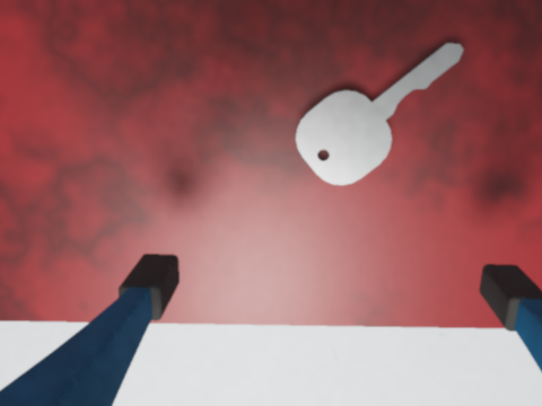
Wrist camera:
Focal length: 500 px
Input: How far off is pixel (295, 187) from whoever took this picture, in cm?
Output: 16.7
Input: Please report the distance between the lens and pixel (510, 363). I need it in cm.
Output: 18.6
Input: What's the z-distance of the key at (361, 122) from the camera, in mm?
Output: 156
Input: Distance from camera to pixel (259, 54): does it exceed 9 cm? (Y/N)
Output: Y
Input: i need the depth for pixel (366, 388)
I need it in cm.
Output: 19.3
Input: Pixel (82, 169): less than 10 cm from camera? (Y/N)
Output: N
